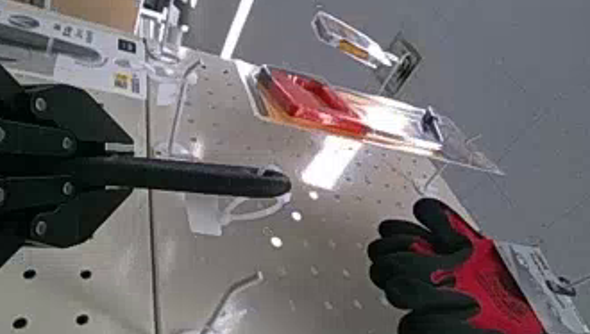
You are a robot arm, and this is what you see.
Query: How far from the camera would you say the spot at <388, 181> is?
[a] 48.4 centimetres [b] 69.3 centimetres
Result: [a] 48.4 centimetres
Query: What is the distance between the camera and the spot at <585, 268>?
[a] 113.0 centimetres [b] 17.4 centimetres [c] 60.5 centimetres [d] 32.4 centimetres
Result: [a] 113.0 centimetres
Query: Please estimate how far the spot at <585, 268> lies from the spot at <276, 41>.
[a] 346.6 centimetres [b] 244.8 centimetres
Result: [b] 244.8 centimetres
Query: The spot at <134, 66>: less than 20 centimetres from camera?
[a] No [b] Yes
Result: [a] No
